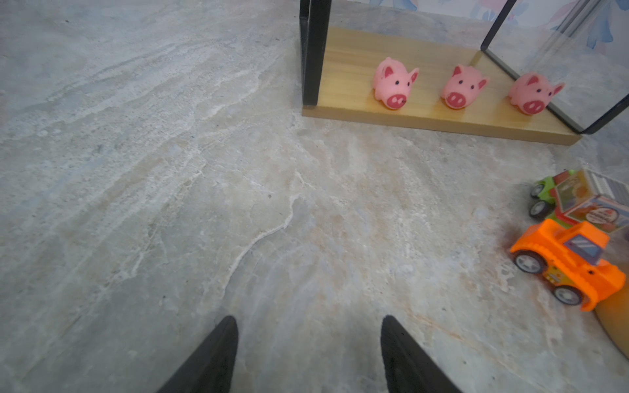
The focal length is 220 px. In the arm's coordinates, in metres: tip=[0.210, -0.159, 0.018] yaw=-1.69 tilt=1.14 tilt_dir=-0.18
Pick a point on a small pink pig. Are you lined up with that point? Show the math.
Small pink pig: at (394, 81)
Where the gripper would land if it went straight down: (304, 334)
Error right in the picture ≈ 0.074 m
Error up in the picture ≈ 0.175 m
Picture right, in the arm's axes = (cos(yaw), sin(yaw)) = (cos(-1.69), sin(-1.69)) = (-0.119, -0.993)
Picture up, in the arm's axes = (-sin(yaw), cos(yaw)) = (0.993, -0.119)
Move = error right × picture right + error up × picture up = 0.074 × (-0.119, -0.993) + 0.175 × (0.993, -0.119) = (0.165, -0.094) m
New position = tip + move = (0.210, -0.159) + (0.165, -0.094) = (0.375, -0.253) m
Distance to move = √(0.165² + (-0.094)²) = 0.190 m
Lined up (within 0.02 m)? 0.190 ≥ 0.02, so no
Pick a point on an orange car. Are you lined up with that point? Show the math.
Orange car: at (558, 252)
Where the gripper would land if it went straight down: (304, 334)
Error right in the picture ≈ 0.143 m
Error up in the picture ≈ 0.036 m
Picture right, in the arm's axes = (cos(yaw), sin(yaw)) = (cos(-1.69), sin(-1.69)) = (-0.119, -0.993)
Picture up, in the arm's axes = (-sin(yaw), cos(yaw)) = (0.993, -0.119)
Move = error right × picture right + error up × picture up = 0.143 × (-0.119, -0.993) + 0.036 × (0.993, -0.119) = (0.019, -0.146) m
New position = tip + move = (0.210, -0.159) + (0.019, -0.146) = (0.229, -0.305) m
Distance to move = √(0.019² + (-0.146)²) = 0.147 m
Lined up (within 0.02 m)? 0.147 ≥ 0.02, so no
